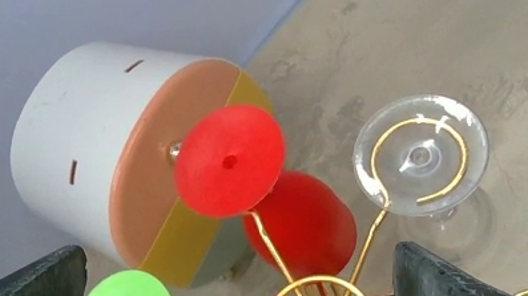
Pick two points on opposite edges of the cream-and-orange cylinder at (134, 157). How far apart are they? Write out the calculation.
Physical span ≈ 20.3 cm
Edges: (118, 262), (152, 51)
Apparent span = √((152 - 118)² + (262 - 51)²) = 214 px
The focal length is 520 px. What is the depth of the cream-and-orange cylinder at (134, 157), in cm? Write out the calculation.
Depth = focal length · physical span / apparent span = 520 · 20.3 / 214 = 49.3 cm
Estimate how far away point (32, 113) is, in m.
0.51
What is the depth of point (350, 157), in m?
0.63
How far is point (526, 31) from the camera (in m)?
0.60
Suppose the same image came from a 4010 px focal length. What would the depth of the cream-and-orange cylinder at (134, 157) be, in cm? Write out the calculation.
Depth = focal length · physical span / apparent span = 4010 · 20.3 / 214 = 380.4 cm
